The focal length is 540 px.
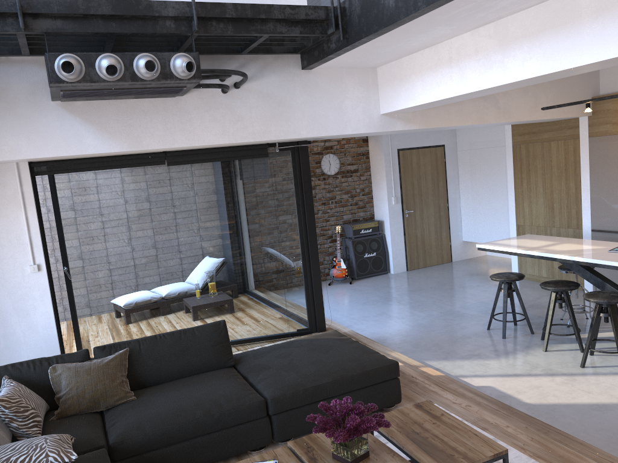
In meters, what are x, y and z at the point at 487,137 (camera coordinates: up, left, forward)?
(1.70, -2.97, 8.89)

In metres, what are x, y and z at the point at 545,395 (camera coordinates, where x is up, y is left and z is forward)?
(-1.24, -1.88, 4.26)

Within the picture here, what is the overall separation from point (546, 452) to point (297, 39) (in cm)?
355

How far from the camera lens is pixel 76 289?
17.8 ft

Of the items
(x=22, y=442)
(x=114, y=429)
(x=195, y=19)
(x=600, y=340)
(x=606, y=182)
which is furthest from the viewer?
(x=606, y=182)

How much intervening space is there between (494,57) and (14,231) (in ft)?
13.1

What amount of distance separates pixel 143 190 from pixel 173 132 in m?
1.13

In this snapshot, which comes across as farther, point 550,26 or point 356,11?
point 356,11

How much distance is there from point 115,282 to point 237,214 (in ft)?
4.66

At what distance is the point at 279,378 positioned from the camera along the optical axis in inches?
145

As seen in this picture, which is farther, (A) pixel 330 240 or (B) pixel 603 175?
(A) pixel 330 240

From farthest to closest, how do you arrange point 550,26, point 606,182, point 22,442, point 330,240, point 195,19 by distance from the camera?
point 330,240 → point 606,182 → point 195,19 → point 550,26 → point 22,442

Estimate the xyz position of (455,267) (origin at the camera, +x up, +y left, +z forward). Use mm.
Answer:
(-481, -2542, 9295)

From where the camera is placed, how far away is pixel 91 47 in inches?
162

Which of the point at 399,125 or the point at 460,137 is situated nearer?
the point at 399,125

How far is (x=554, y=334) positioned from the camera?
5.11m

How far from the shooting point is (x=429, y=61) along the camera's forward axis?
14.8ft

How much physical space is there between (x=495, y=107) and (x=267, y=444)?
4367 mm

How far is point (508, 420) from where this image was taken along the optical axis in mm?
3522

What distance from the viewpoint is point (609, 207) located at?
6.50 m

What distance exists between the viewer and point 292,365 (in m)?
3.88

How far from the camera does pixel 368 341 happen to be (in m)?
5.63

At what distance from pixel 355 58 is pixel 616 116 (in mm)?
3571
